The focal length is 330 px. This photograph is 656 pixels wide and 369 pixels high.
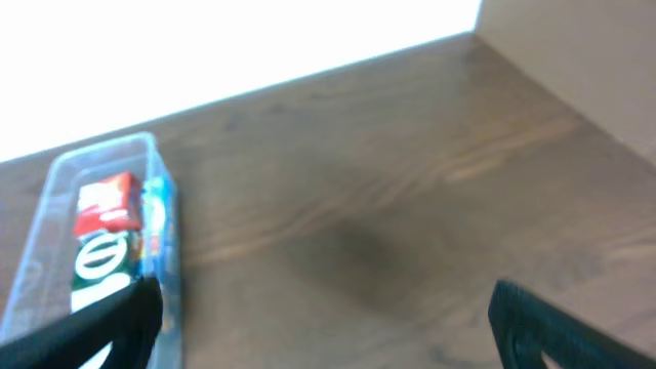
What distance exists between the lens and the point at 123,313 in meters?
0.081

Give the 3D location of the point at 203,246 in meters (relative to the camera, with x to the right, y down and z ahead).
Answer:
(-0.164, 0.086, 0.449)

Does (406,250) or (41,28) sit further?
(41,28)

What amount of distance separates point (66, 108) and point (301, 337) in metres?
0.550

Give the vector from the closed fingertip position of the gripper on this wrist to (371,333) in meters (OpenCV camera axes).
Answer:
(0.051, 0.129, 0.266)

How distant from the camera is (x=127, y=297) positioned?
83mm

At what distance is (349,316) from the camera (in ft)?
1.228

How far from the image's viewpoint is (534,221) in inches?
16.74

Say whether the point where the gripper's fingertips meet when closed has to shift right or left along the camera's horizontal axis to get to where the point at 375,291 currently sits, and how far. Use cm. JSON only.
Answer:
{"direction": "right", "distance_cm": 6.0}

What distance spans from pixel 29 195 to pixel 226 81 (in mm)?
374

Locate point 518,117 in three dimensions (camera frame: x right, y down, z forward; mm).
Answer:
(318, -108, 544)

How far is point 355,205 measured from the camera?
46.7cm

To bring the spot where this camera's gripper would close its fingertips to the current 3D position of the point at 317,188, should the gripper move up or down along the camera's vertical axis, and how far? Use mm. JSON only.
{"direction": "up", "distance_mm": 27}

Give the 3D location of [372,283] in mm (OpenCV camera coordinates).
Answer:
(57, 119, 395)

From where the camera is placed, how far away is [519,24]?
60.6 centimetres

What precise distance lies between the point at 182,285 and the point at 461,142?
0.449 metres

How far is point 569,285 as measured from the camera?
37.2 cm

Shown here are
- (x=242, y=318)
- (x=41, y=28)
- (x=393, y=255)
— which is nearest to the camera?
(x=242, y=318)

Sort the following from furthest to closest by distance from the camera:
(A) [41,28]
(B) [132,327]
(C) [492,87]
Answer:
(C) [492,87], (A) [41,28], (B) [132,327]

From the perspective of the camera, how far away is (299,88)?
64.8 cm

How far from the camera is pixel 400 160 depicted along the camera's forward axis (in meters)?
0.510

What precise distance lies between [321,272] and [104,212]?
0.281 meters

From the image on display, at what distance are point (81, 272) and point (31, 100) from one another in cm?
35.0

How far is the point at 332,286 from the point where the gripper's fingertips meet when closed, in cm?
31.5

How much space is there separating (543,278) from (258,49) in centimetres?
55.4

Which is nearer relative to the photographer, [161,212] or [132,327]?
[132,327]

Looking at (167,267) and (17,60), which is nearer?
(167,267)
